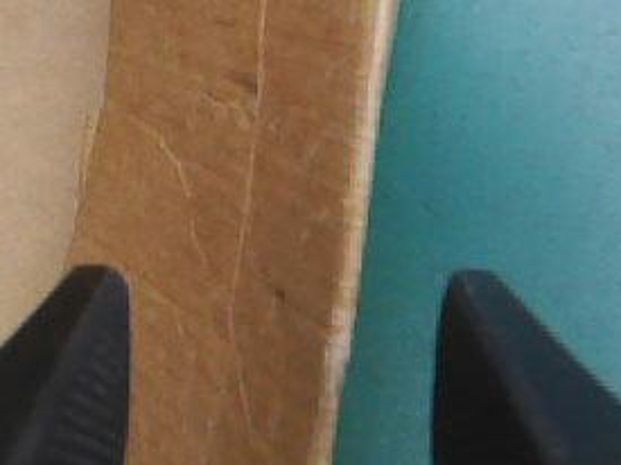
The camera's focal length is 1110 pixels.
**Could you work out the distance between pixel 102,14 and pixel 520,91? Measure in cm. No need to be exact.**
10 centimetres

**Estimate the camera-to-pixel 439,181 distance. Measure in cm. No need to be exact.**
27 centimetres

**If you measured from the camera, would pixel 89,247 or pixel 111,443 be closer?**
pixel 111,443

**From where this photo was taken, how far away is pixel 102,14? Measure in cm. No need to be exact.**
27 centimetres

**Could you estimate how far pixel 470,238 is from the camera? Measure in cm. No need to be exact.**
27 centimetres

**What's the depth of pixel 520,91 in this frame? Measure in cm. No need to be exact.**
26 centimetres

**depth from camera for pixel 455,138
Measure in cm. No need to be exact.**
27 centimetres

